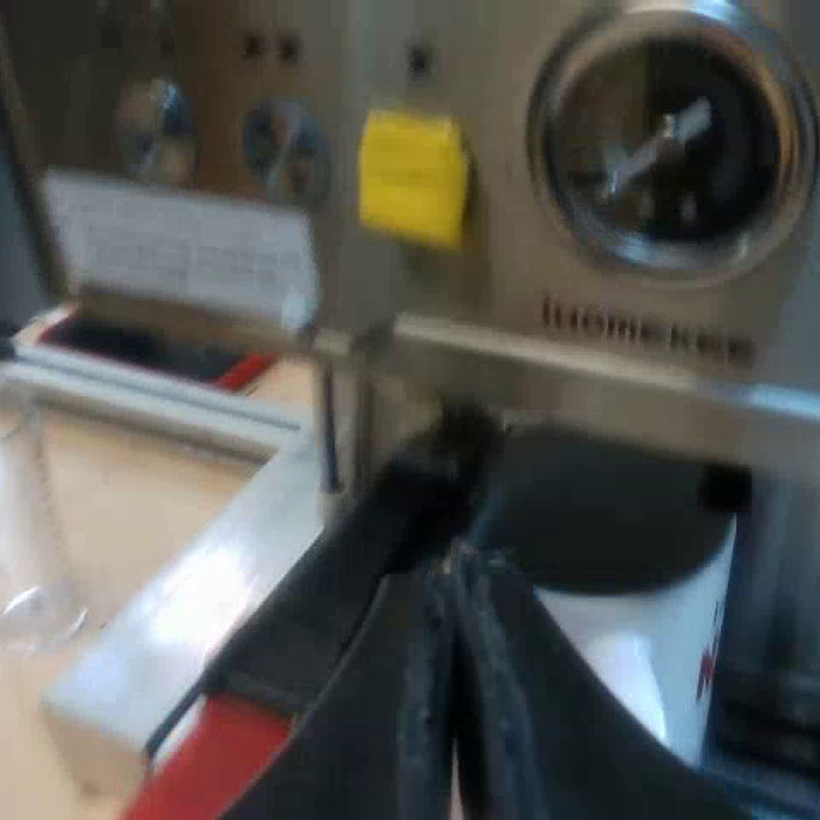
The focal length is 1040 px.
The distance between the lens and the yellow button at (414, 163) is 18.4 cm.
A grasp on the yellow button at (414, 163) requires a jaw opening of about 2.0 cm.
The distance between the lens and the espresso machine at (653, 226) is 17.6 cm.
